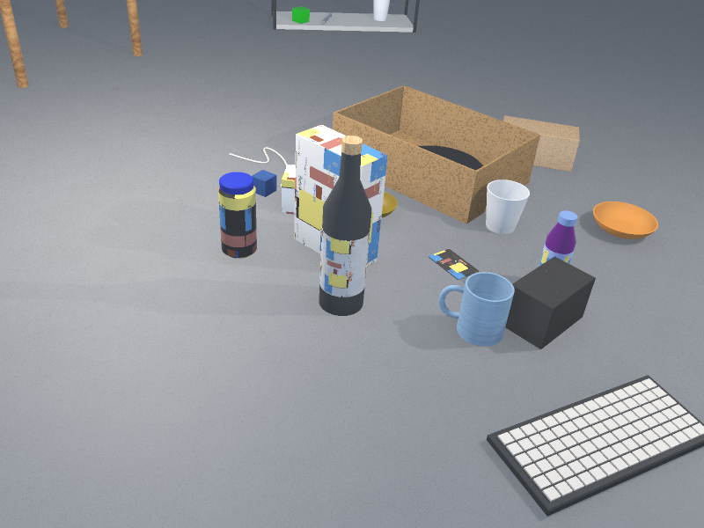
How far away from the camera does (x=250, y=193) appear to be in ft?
3.871

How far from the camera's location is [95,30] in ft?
7.400

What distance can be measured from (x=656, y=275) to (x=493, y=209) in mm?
329

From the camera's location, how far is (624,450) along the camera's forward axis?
2.994ft

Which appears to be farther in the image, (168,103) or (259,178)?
(168,103)

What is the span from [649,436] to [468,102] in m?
1.227

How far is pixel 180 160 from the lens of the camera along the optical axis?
1544mm

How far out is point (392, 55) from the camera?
224.1 centimetres

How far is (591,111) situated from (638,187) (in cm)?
45.3

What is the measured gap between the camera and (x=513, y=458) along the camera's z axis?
2.932 feet

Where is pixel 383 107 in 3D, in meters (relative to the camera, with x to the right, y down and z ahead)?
(0.076, -0.380, 1.652)

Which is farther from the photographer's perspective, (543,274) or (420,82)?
(420,82)

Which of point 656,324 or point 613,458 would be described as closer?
point 613,458

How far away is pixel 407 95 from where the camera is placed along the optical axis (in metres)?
1.685

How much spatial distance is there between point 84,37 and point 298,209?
135.7 centimetres

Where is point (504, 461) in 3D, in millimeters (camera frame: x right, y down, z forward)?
(202, 262, 901)

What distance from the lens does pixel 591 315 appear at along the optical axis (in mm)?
1174
